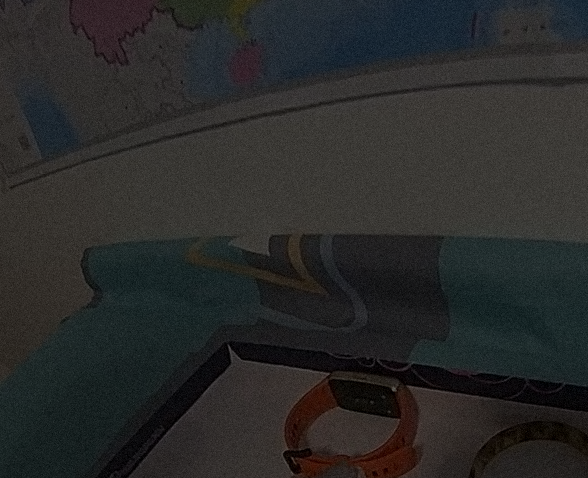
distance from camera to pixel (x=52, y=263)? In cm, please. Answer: Seen from the camera, pixel (x=52, y=263) lies at a depth of 75.3 centimetres.
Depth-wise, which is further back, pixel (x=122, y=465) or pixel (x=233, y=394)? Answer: Of pixel (x=122, y=465) and pixel (x=233, y=394), the more distant from the viewpoint is pixel (x=233, y=394).
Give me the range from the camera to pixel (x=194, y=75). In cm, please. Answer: Looking through the camera, pixel (x=194, y=75) is about 40.4 centimetres away.
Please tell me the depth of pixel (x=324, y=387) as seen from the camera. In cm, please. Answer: The range from the camera to pixel (x=324, y=387) is 28.7 centimetres.
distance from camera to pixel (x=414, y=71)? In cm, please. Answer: Pixel (x=414, y=71) appears at a camera distance of 30.3 centimetres.
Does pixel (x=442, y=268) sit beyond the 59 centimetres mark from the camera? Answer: No
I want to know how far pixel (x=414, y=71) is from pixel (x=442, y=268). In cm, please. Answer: The distance from pixel (x=414, y=71) to pixel (x=442, y=268) is 11.9 centimetres.
